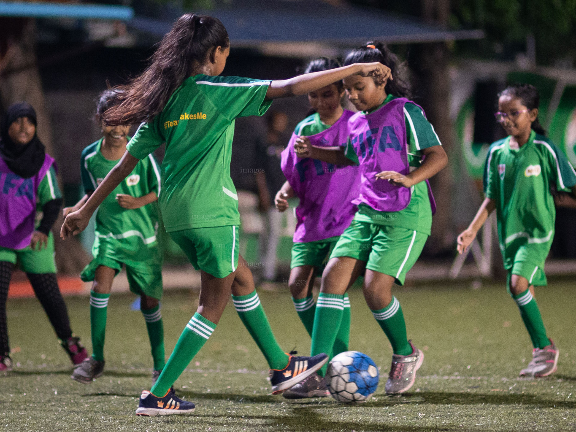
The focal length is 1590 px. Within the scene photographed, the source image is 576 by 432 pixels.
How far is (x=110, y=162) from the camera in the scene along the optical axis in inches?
403

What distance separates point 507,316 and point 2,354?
250 inches

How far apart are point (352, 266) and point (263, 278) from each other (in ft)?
42.0

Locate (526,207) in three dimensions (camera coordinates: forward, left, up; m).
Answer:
(10.35, -1.55, 0.06)

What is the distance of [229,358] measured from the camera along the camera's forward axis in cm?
1195

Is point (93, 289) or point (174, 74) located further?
point (93, 289)

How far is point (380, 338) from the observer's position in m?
13.5

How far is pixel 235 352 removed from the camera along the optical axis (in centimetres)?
1242

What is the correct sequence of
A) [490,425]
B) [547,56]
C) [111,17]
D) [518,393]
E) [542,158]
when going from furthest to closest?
[547,56] > [111,17] > [542,158] > [518,393] > [490,425]

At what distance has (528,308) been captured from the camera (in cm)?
1025

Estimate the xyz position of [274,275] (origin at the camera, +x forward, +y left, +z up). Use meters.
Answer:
(21.59, 0.18, -0.81)

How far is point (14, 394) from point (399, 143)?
2643mm

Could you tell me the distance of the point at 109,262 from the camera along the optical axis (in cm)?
1003

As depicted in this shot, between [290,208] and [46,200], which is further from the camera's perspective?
[290,208]

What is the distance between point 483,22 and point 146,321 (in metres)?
20.4

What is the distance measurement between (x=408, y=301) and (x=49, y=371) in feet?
27.0

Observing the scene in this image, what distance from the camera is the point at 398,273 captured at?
853 cm

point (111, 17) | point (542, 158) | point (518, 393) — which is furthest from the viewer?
point (111, 17)

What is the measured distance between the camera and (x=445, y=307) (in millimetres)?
17368

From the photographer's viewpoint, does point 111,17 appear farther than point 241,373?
Yes

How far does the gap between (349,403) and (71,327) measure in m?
7.43

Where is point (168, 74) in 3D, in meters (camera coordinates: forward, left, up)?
(7.46, 0.56, 0.66)

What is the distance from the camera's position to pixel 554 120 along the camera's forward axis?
34851 millimetres
